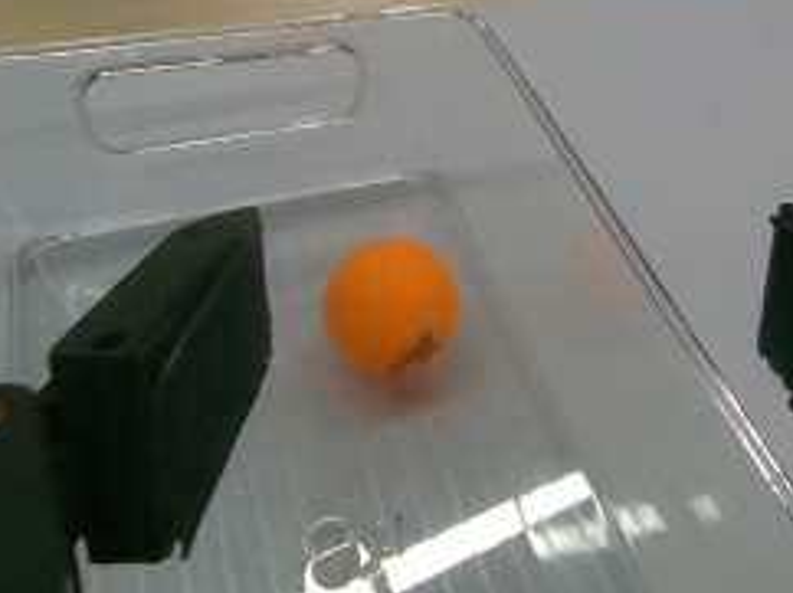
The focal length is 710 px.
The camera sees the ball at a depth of 20.4 cm.
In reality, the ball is 4.0 cm wide.
